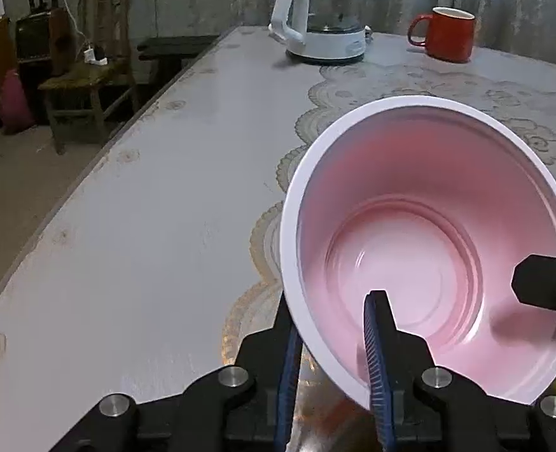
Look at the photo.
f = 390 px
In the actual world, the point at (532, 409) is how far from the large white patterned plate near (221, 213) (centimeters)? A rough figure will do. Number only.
Large white patterned plate not found.
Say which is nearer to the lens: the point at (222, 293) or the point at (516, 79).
point at (222, 293)
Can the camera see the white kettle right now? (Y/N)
Y.
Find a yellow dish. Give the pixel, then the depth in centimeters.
Not in frame.
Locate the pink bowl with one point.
(430, 250)
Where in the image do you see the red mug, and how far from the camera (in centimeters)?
(446, 34), 57 centimetres
